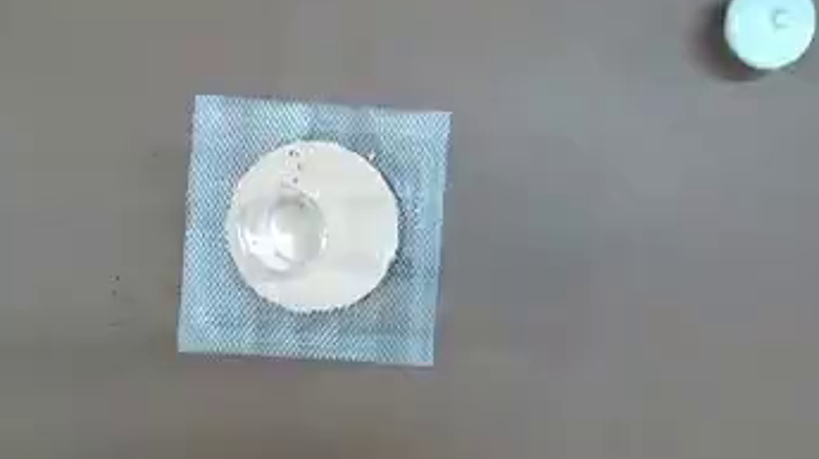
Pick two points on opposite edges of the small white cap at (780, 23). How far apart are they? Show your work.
Real size ≈ 5.1 cm
Endpoints: (724, 23), (815, 23)
Size in the image = 815 − 724 = 91 px
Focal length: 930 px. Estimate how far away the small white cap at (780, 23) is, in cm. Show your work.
Depth = focal length × real size ÷ size in the image = 930 × 5.1 ÷ 91 = 52.1 cm
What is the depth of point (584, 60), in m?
0.563
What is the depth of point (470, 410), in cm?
58.4
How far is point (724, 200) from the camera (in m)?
0.569
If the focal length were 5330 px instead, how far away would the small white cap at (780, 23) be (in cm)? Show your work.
Depth = focal length × real size ÷ size in the image = 5330 × 5.1 ÷ 91 = 298.7 cm
